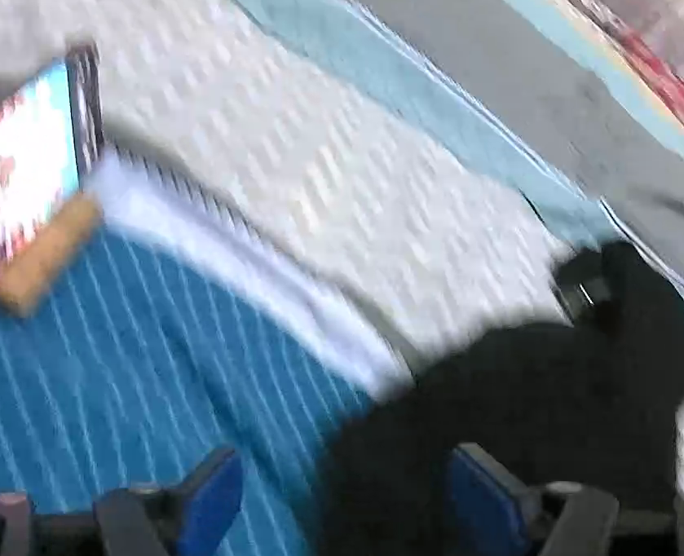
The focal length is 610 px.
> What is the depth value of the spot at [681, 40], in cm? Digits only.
118.0
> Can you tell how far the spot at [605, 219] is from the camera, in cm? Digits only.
63.8
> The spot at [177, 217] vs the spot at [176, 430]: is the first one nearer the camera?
No
